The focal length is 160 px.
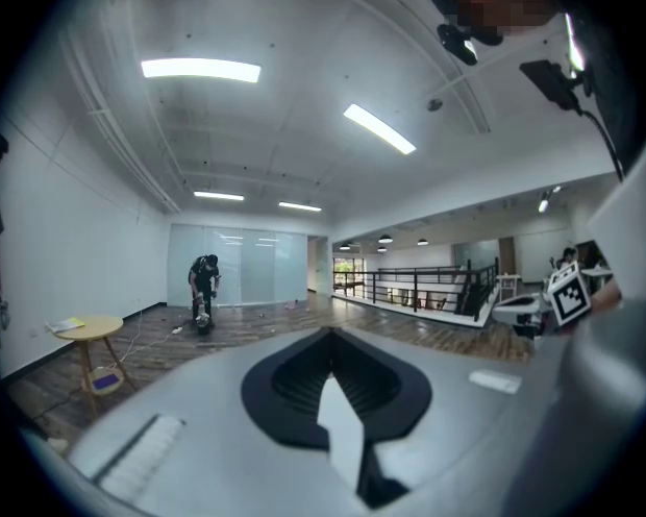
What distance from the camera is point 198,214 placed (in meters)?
3.75

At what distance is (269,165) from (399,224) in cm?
338.5

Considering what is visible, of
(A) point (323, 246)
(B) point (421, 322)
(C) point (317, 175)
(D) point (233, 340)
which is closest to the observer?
(D) point (233, 340)

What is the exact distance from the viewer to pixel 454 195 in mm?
2160

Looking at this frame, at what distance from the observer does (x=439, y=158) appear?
229.7cm

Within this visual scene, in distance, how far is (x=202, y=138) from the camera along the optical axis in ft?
7.04

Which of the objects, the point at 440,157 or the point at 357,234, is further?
the point at 357,234

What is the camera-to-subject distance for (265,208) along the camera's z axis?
4668 mm

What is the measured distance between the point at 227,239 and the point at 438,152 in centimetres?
551.6

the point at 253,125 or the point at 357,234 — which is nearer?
the point at 253,125

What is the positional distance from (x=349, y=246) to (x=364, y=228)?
1272mm

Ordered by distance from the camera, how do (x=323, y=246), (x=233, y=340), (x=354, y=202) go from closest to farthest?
(x=233, y=340)
(x=354, y=202)
(x=323, y=246)

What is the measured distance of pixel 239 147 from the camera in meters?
2.64

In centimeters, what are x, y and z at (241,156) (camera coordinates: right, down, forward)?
(-184.3, -227.8, 294.3)

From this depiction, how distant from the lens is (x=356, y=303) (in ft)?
14.25

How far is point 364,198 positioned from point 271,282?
370.4 cm

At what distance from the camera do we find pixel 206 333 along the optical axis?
2061mm

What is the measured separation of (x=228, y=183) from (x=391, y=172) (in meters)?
4.30

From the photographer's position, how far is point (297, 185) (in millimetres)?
4137

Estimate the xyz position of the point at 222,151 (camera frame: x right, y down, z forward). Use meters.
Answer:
(-2.164, -2.286, 2.654)

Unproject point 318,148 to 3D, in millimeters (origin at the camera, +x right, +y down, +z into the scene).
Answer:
(-102, -2307, 2901)

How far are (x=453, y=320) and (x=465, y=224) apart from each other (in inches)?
152.01

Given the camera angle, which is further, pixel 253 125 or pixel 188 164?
pixel 188 164
